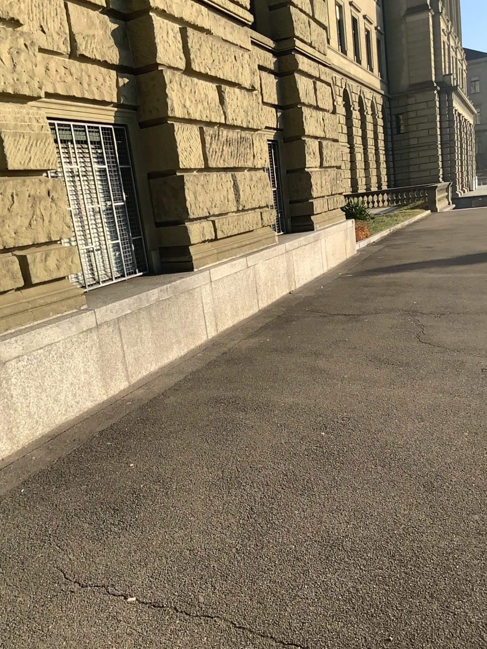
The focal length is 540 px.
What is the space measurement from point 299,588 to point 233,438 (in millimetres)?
1345

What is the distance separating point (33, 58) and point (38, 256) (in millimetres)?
1378

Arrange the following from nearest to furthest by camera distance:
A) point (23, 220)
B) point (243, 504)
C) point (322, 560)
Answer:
1. point (322, 560)
2. point (243, 504)
3. point (23, 220)

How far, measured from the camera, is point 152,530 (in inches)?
98.1

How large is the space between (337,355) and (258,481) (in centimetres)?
213

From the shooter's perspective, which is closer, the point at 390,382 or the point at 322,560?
the point at 322,560

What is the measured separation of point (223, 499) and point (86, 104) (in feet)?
11.7

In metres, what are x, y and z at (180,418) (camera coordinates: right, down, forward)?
(-0.43, 0.70, 3.72)

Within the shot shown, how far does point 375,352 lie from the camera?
185 inches

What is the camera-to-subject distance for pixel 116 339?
4.31 m

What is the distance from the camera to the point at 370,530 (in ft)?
7.73

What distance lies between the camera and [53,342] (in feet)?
12.2

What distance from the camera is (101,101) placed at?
16.4 ft

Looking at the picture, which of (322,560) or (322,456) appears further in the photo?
(322,456)

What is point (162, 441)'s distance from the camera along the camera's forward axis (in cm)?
339

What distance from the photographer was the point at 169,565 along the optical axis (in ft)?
7.38

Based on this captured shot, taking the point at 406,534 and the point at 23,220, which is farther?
the point at 23,220

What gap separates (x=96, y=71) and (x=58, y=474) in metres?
3.66

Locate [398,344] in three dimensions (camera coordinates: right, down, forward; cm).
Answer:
(139, 24, 482)

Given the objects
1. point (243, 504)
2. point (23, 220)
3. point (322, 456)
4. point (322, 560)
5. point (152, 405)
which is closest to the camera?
point (322, 560)

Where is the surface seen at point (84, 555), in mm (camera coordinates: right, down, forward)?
(-693, 1039, 2363)

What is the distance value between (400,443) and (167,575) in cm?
153

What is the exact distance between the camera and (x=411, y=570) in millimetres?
2100
